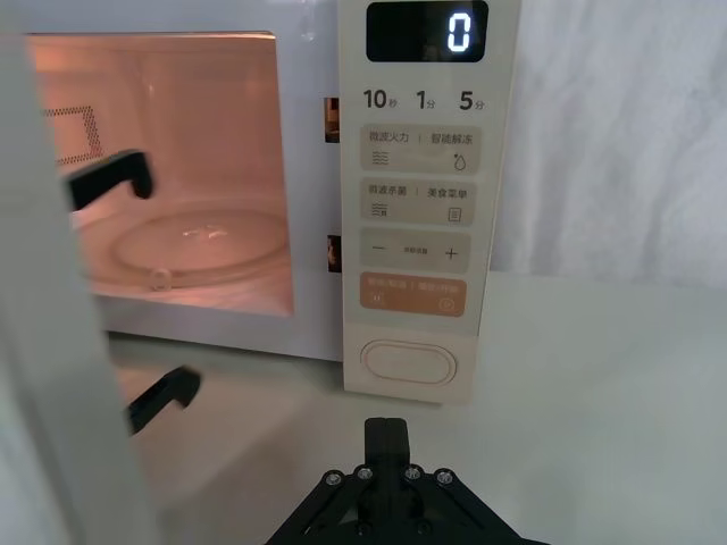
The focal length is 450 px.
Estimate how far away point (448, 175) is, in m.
0.22
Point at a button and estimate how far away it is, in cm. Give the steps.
Location: (392, 360)
Edges: (362, 356), (455, 368)
Apparent span = sqrt((455 - 362)^2 + (368 - 356)^2) = 94 px
Real span: about 5.6 cm
Distance = focal length * real span / apparent span = 450 * 5.6 / 94 = 26.8 cm
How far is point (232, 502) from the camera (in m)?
0.23
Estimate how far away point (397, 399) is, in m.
0.30
